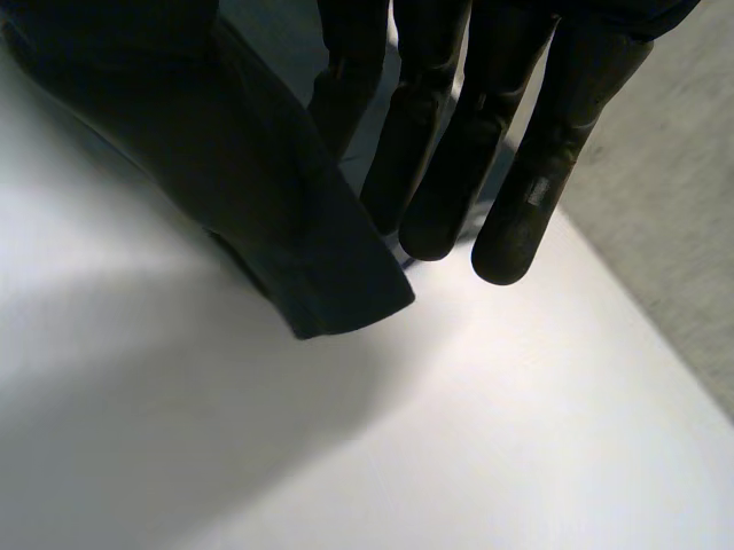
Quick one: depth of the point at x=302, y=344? 29.3cm
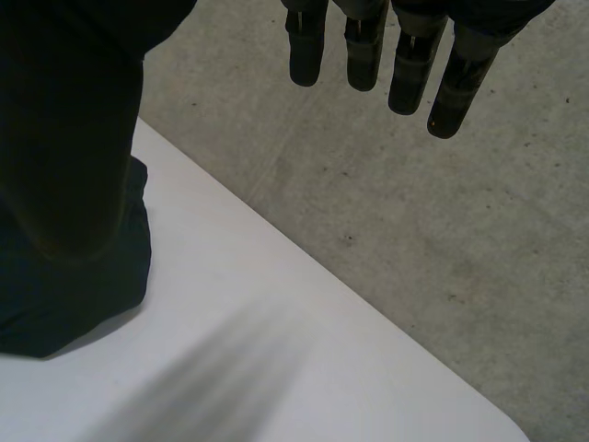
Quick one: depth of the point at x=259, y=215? 72.5cm
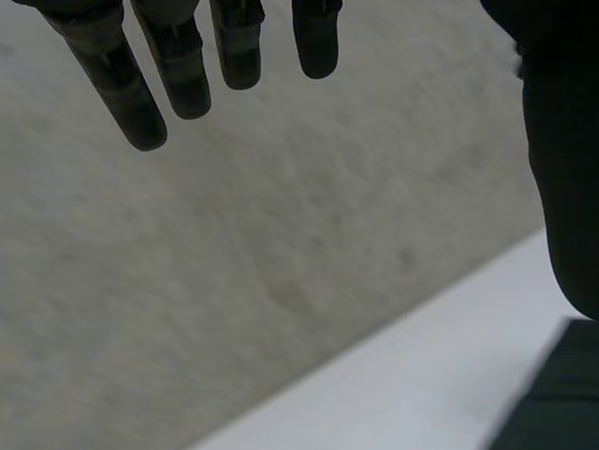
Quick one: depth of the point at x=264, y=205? 60.8cm
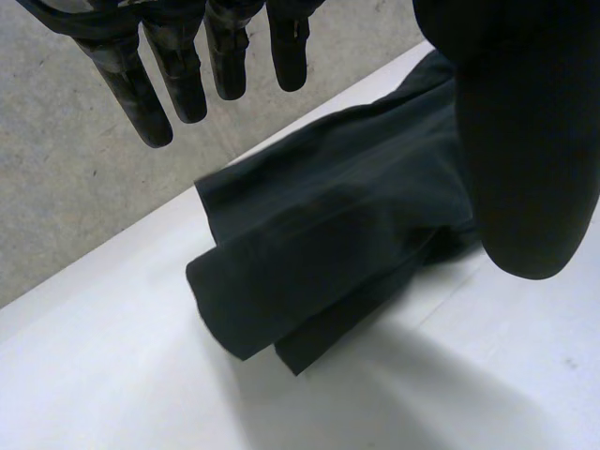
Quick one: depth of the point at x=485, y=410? 19.4cm
